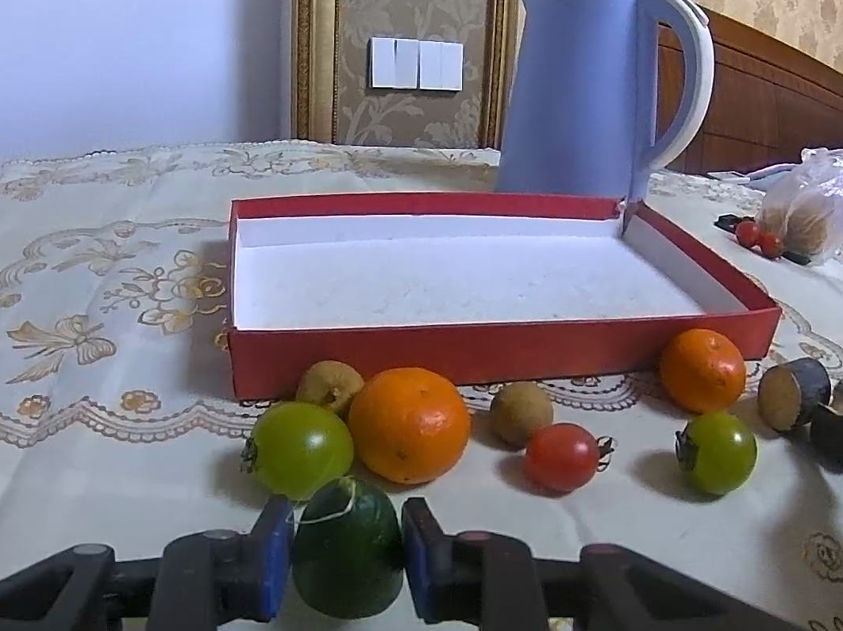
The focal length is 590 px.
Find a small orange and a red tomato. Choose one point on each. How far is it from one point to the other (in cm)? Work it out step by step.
Small orange: at (408, 419), depth ≈ 19.9 cm
Red tomato: at (563, 456), depth ≈ 20.2 cm
Offset in the image plane ≈ 5.9 cm
Depth offset = 20.2 - 19.9 = 0.3 cm
Total distance = √(offset in the image plane² + depth offset²) = √(5.9² + 0.3²) = 5.9 cm
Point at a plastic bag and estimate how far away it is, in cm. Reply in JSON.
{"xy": [810, 208], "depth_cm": 42.6}
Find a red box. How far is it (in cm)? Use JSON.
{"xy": [475, 287], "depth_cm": 35.3}
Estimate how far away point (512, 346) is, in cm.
25.7
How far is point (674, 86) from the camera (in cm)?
102.1
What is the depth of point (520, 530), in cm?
19.2
